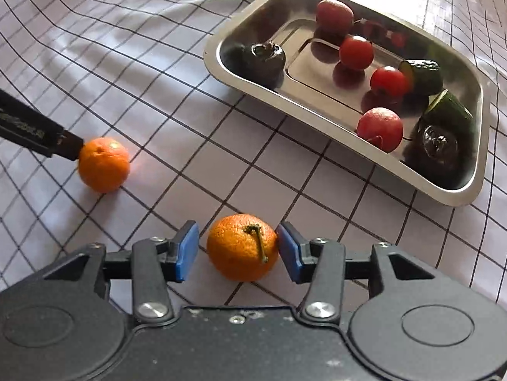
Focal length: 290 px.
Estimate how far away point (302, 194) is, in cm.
20.2
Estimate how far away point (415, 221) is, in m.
0.185
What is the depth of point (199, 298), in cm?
17.2
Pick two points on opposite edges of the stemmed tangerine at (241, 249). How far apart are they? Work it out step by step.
Real size ~ 3.5 cm
Opposite edges: (239, 213), (244, 282)
Apparent size = sqrt((244 - 239)**2 + (282 - 213)**2) = 69 px
